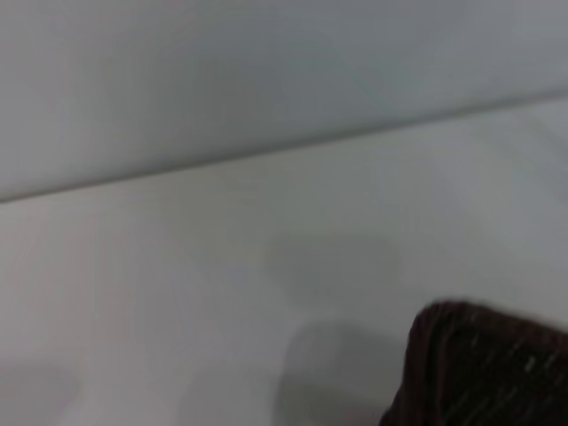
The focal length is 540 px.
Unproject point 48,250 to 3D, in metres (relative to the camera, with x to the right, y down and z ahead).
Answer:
(-0.149, 0.023, 0.355)

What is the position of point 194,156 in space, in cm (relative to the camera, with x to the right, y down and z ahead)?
(-6.6, -4.7, 43.0)

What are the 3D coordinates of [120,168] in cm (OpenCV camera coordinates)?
(-12.0, -3.6, 41.3)

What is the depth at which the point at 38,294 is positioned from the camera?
33.2 centimetres

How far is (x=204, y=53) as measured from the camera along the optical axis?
1.182 ft

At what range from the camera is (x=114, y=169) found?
412 mm

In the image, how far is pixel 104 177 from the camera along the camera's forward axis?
0.414 m

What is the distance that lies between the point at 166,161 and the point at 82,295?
132 millimetres

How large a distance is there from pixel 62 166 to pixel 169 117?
0.279 feet

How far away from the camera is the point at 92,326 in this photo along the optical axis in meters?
0.321

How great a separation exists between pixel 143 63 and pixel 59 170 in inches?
4.21

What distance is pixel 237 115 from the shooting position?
1.355ft

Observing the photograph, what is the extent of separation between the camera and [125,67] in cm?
34.8

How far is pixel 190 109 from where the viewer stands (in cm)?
39.3

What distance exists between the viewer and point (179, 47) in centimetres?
35.0
